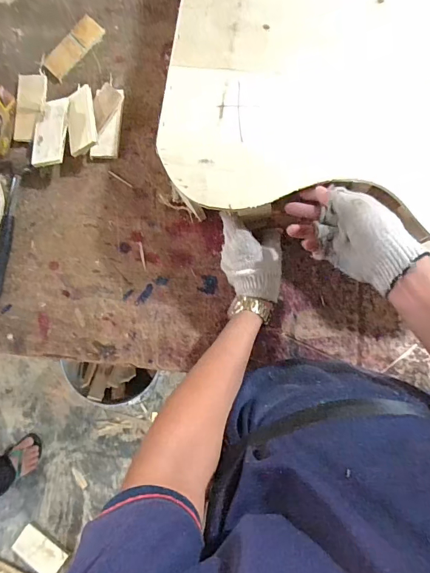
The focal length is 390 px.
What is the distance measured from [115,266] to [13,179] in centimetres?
21.6

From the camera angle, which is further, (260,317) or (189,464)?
(260,317)

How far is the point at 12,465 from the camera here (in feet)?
4.27

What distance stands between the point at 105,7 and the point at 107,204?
0.33m

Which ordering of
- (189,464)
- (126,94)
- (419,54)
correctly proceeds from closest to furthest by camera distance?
(189,464) < (419,54) < (126,94)

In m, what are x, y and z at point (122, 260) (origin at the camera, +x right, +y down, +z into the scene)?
(-0.146, -0.041, 0.617)

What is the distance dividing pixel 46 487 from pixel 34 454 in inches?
4.62

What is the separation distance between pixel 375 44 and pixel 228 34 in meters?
0.18

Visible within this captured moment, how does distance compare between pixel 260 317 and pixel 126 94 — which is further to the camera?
pixel 126 94

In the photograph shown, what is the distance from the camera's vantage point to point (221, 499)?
33.8 centimetres

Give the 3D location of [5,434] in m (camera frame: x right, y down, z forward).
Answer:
(-0.727, 0.514, 1.352)

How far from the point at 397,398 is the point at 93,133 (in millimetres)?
547

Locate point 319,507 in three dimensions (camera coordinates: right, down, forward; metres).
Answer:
(0.072, 0.153, 0.271)

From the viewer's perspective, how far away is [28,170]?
0.62 metres

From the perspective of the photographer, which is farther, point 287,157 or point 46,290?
point 46,290

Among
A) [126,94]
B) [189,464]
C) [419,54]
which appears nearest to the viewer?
[189,464]

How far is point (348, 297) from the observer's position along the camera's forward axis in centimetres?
57.9

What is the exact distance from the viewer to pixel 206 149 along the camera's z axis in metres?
0.49

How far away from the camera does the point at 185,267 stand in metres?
0.61

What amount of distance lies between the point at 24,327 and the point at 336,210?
50.6cm

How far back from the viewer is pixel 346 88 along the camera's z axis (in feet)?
1.60

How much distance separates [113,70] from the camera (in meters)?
0.63

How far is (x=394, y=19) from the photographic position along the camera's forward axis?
0.49 meters
